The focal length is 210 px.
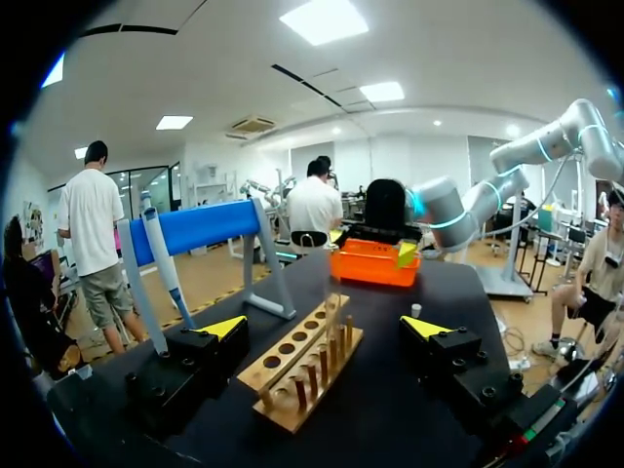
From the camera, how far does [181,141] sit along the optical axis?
352.0 centimetres

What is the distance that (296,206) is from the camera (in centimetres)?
171.6

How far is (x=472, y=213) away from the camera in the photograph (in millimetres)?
374

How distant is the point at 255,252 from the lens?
3060 millimetres

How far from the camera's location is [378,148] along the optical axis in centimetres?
484.0

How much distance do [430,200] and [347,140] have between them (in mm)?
5537

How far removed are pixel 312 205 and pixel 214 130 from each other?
3525 millimetres

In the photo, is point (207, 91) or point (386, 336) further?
point (207, 91)

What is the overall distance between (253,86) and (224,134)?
7.099 feet

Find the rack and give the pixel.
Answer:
(303, 366)

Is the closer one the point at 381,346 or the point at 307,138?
the point at 381,346

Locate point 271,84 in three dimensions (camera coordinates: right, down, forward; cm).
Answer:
(-69.5, -219.1, 214.9)

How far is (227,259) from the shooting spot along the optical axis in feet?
10.89

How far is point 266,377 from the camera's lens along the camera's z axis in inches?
7.49

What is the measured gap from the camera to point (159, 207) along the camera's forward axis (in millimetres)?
4233

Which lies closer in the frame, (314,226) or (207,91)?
(314,226)

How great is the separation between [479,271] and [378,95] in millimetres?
2914

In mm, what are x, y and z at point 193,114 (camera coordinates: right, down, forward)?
(-2164, -2182, 2467)
